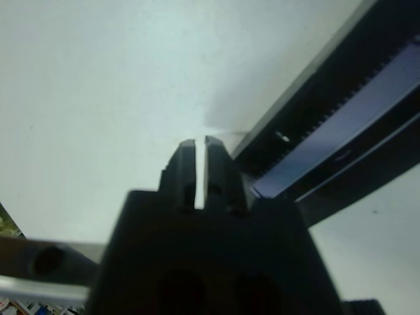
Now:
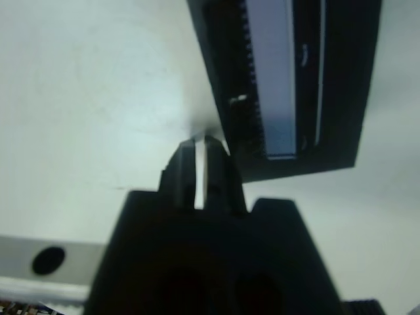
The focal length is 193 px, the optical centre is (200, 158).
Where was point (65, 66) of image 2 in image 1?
[226, 127]
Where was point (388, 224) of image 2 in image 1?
out of view
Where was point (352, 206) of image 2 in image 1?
out of view
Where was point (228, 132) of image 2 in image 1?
moved
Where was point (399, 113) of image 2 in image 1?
out of view
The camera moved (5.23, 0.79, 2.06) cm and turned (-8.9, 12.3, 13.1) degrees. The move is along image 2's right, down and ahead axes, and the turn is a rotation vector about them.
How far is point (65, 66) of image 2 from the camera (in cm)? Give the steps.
Same point in image 1: (226, 127)
Lens distortion: small
Without the rotation = (226, 127) rotated by (8.9, -12.3, -13.1) degrees = (173, 95)
Shift in x = 173 - 65 = 108 px
Pixels from centre = 173 - 200 = -27 px
Depth = (focal length * move right - pixels from centre * move ahead) / shift = (193 * 5.23 - (-27) * 2.06) / 108 = (1009.39 - (-55.62)) / 108 = 1065.01 / 108 = 9.9 cm
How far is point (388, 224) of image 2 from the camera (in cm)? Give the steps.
Same point in image 1: out of view, so can't triangulate
Depth ~ 16.2 cm
